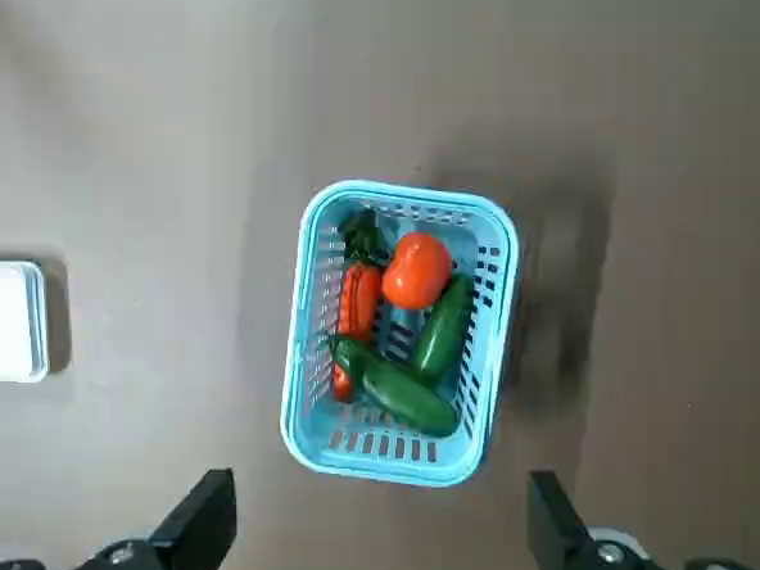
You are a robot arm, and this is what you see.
Which side would I find the tomato on relative to my fingers, left or right? Tell me briefly. The tomato? right.
What distance lies between the light-blue shopping basket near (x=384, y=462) and the tips of the gripper (cm)? Answer in a sentence. I'd put it at 33.7 centimeters.
Along the gripper's forward direction, how far do the fingertips have left to the tomato (cm)? Tell me briefly. About 37.8 centimeters.
